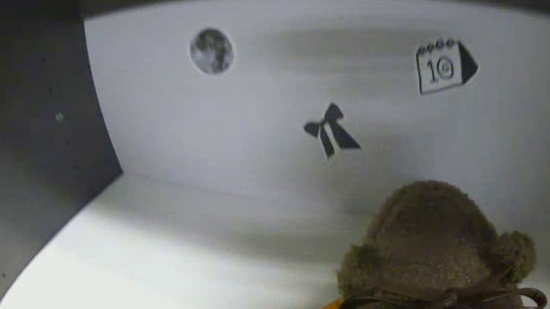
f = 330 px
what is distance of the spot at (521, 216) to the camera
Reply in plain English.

The depth of the spot at (521, 216) is 217 mm.

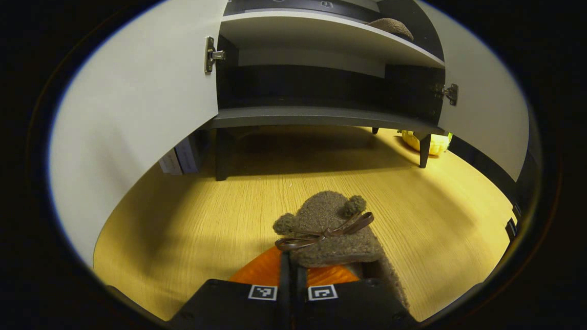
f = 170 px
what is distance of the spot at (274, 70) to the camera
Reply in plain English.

The depth of the spot at (274, 70) is 401 mm.

